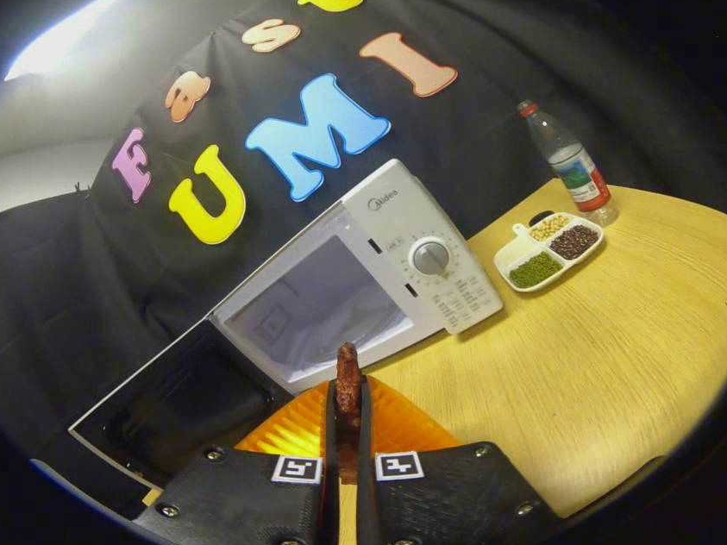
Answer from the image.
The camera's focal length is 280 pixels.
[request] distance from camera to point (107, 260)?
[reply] 85 centimeters from the camera.
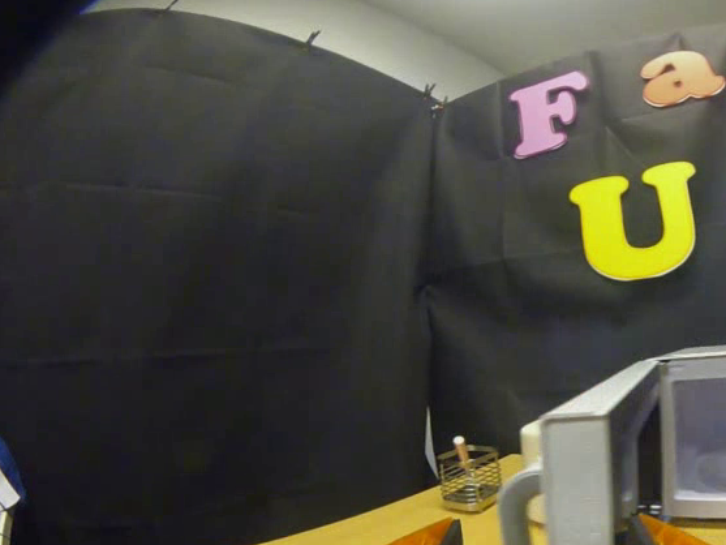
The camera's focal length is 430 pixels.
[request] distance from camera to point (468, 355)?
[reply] 105 centimeters from the camera.
